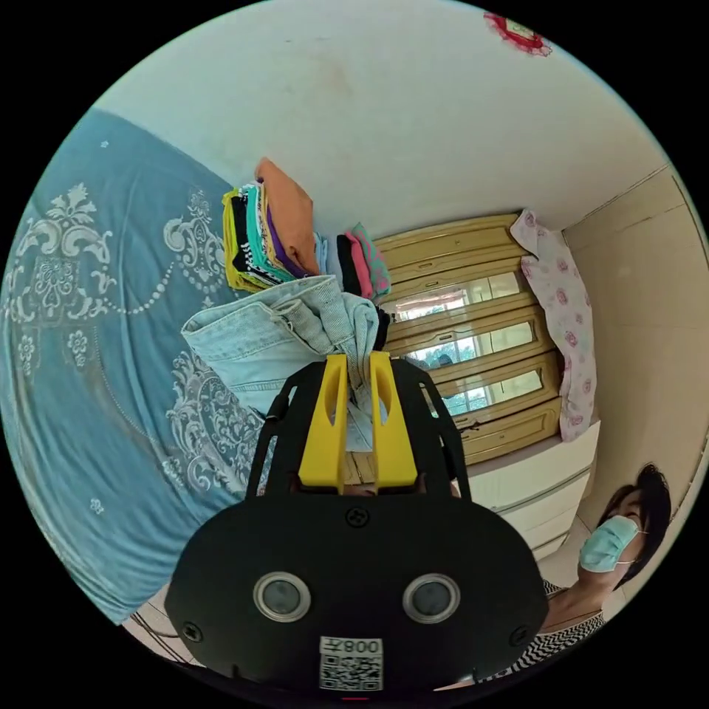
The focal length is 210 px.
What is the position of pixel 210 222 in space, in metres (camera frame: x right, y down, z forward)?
(-0.489, -0.460, 0.487)

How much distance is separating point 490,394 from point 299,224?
170.1cm

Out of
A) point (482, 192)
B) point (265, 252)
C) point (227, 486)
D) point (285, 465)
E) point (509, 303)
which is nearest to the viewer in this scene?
point (285, 465)

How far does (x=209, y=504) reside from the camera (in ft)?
1.069

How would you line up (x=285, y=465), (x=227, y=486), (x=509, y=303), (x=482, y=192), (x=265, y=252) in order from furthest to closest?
(x=509, y=303)
(x=482, y=192)
(x=265, y=252)
(x=227, y=486)
(x=285, y=465)

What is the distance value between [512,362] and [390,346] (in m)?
1.014

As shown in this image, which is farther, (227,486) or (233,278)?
(233,278)

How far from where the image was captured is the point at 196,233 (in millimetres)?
436

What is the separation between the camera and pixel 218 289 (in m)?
0.526

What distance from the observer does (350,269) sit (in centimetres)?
103.1

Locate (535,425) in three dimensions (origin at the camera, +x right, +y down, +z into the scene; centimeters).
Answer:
(155.0, 54.8, 137.9)

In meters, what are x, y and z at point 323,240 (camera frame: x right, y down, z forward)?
(-0.188, -0.663, 1.013)

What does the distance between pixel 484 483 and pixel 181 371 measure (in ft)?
7.091

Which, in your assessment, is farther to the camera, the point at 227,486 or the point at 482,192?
the point at 482,192

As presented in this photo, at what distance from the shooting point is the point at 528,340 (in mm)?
1349

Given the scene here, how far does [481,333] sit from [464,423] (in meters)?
0.728

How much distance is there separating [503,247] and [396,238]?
87.6 centimetres

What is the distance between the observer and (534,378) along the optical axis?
1.370m

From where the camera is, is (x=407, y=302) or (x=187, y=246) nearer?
(x=187, y=246)

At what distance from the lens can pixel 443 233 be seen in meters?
1.342

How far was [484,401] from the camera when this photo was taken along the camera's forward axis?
149.2 cm

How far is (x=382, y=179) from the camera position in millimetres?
811

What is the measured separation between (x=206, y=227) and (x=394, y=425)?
2.566 feet
